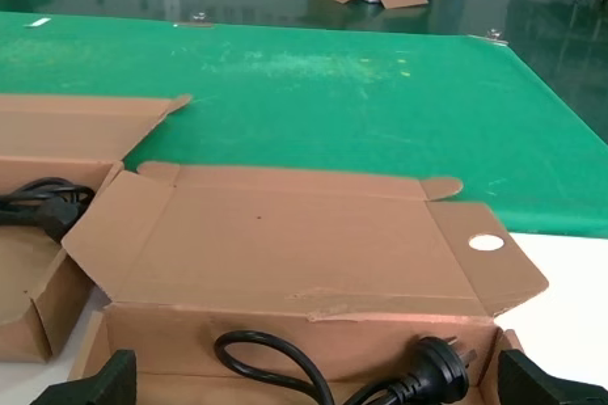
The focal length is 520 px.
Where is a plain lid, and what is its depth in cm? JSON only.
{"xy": [288, 241], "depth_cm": 38.6}
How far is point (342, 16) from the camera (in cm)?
324.7
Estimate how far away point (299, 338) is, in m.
0.312
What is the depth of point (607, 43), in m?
2.953
